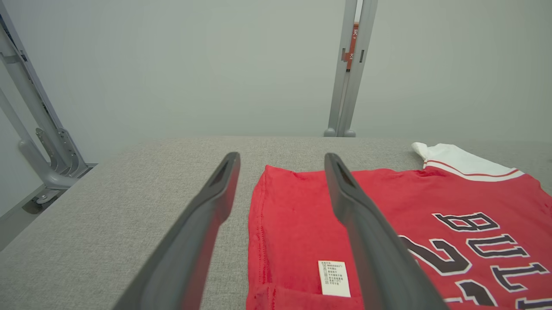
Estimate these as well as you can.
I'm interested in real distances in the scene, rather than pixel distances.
The distance from the spot at pixel (286, 37) to the spot at pixel (356, 16) is 20.0 centimeters.
The spot at pixel (403, 170) has a depth from the camera of 33.3 centimeters.
In this image, the depth of the spot at pixel (401, 61) is roughly 62.2 centimeters.
The spot at pixel (230, 270) and the spot at pixel (356, 16) differ in depth, and the closer of them is the spot at pixel (230, 270).
The spot at pixel (90, 220) appears at a camera distance of 25.6 centimeters.
The spot at pixel (286, 37) is at a depth of 60.6 centimeters.
The distance separating the spot at pixel (346, 98) and the spot at pixel (403, 170) is roughly 40.9 centimeters.
The camera's distance to the spot at pixel (346, 98) comes out to 69.1 centimeters.
